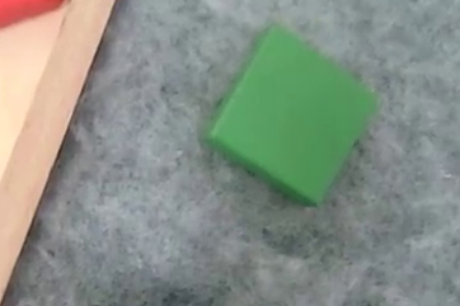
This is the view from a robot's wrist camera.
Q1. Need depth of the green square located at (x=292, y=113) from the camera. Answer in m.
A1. 0.152 meters

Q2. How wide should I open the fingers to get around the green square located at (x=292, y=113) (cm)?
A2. 3.6 centimeters

